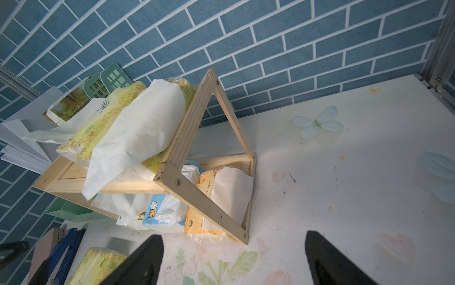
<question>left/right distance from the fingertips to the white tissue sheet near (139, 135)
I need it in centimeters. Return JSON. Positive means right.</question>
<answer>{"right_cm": -8.1}</answer>
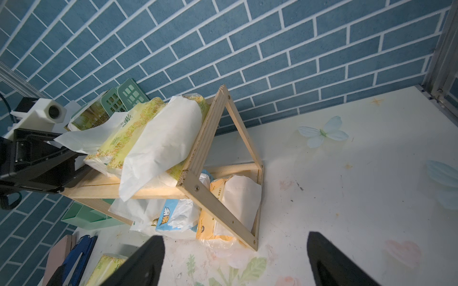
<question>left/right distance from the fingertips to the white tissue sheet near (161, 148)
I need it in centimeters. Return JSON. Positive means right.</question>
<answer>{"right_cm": -7.2}</answer>
